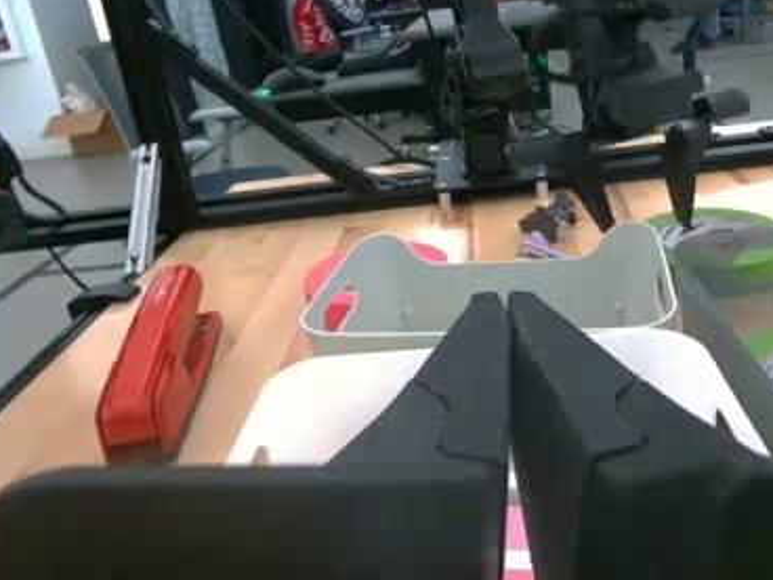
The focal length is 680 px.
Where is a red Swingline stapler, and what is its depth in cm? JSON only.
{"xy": [156, 381], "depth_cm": 40.0}
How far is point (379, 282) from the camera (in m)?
0.458
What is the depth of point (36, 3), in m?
4.542
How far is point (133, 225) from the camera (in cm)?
70.9
